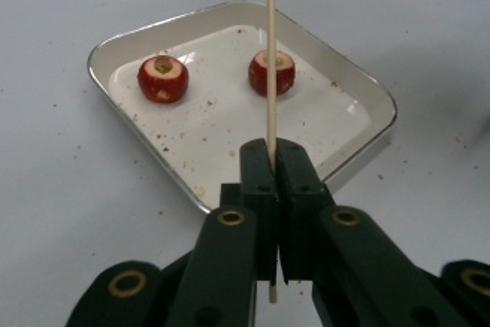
Pushed sideways the long way to the frame's border, which border does the red fruit at <162, 76> hit, right or left?
A: left
B: right
B: right
If this photo were printed and then turned round through a full circle, which side would the shallow white tray at <335, 108> be on, right or left?
A: left
B: right
B: right
Which vertical edge of the picture, left or right, is furthest from the shallow white tray at <335, 108>?
A: left
B: right
A: left
For someone behind the camera facing the same way, is the red fruit at <162, 76> on their right-hand side?
A: no
B: yes
A: no
